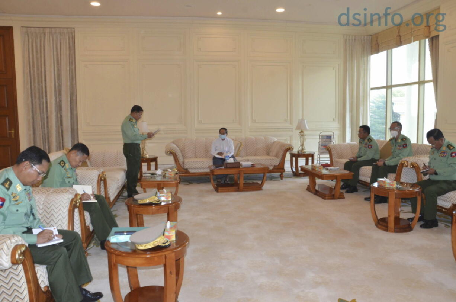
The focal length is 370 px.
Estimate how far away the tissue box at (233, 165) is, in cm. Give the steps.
Edges: (223, 165), (240, 164)
Real size ≈ 30.0 cm
Apparent size = √((240 - 223)² + (165 - 164)²) = 17 px
Distance from the camera = focal length × real size / apparent size = 370 × 30.0 / 17 = 652.9 cm
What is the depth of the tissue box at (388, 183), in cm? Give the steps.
Edges: (377, 180), (396, 185)
Real size ≈ 24.4 cm
Apparent size = √((396 - 377)² + (185 - 180)²) = 20 px
Distance from the camera = focal length × real size / apparent size = 370 × 24.4 / 20 = 451.4 cm
